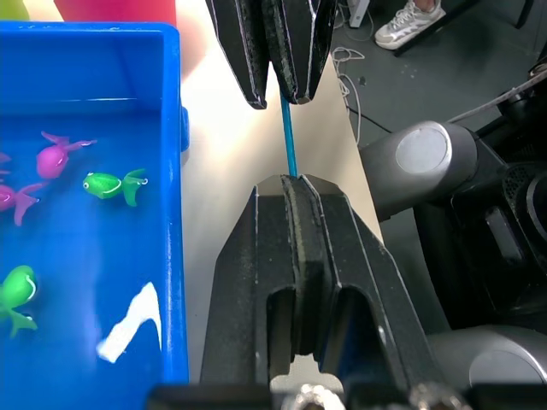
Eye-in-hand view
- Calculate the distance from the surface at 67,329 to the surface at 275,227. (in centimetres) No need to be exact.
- 17 cm.
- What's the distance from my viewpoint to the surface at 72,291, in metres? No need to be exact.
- 0.19 m.
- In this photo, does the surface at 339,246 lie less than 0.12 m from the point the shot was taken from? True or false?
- True.
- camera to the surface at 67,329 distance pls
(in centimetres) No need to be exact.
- 18 cm.
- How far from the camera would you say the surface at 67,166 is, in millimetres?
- 216 mm.
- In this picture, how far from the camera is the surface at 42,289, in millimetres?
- 188 mm.
